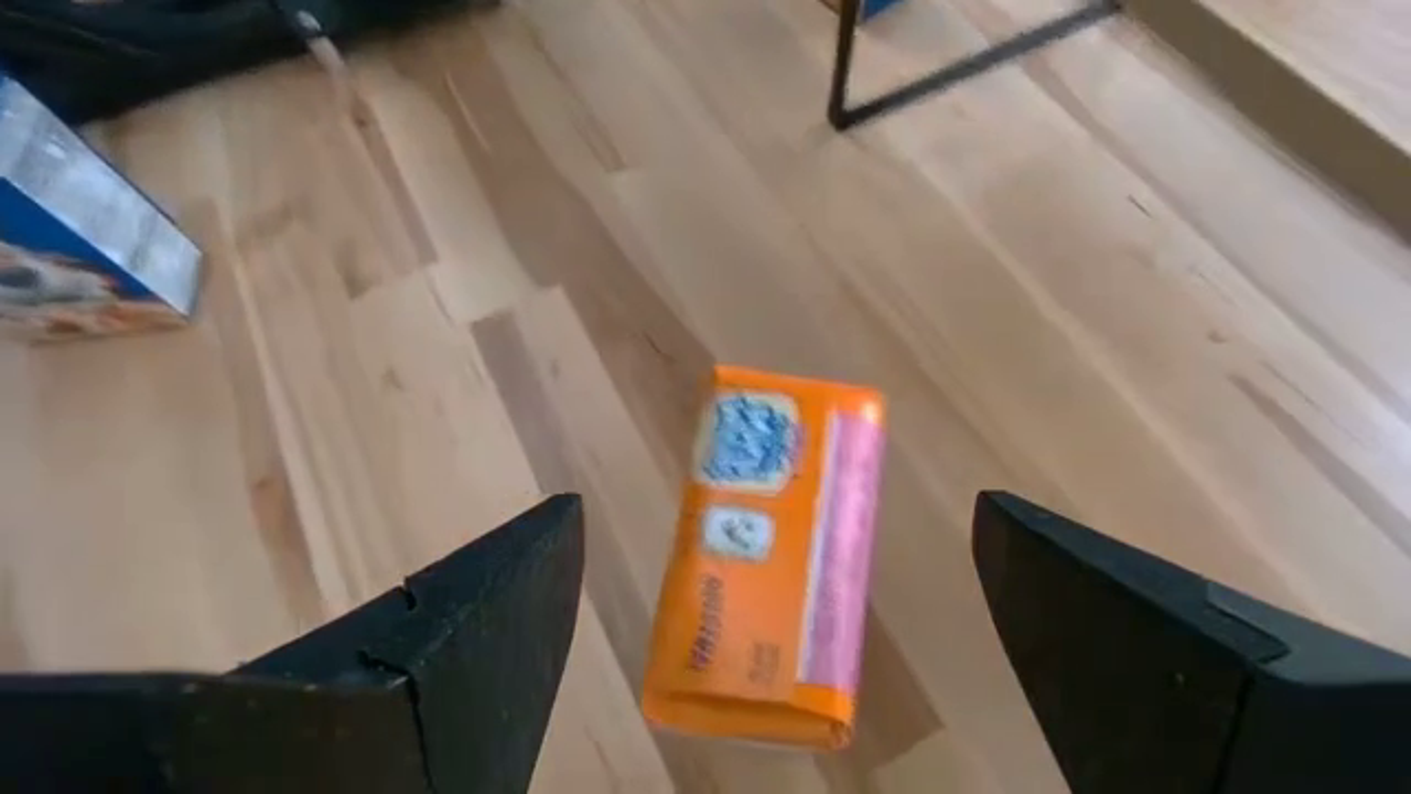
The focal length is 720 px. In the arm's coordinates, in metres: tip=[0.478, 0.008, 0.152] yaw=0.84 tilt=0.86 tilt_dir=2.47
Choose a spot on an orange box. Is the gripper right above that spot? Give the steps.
Orange box: at (761, 607)
Where the gripper would land: (784, 571)
Gap right in the picture ≈ -0.005 m
Gap up in the picture ≈ -0.007 m
Picture right, in the arm's axes = (cos(yaw), sin(yaw)) = (cos(0.84), sin(0.84)) = (0.667, 0.745)
Picture up, in the arm's axes = (-sin(yaw), cos(yaw)) = (-0.745, 0.667)
Move = gap right × picture right + gap up × picture up = -0.005 × (0.667, 0.745) + (-0.007) × (-0.745, 0.667) = (0.002, -0.008) m
New position = tip + move = (0.478, 0.008) + (0.002, -0.008) = (0.480, 0.000) m
Length of the move = √(0.002² + (-0.008)²) = 0.008 m
Lined up (within 0.02 m)? 0.008 < 0.02, so yes
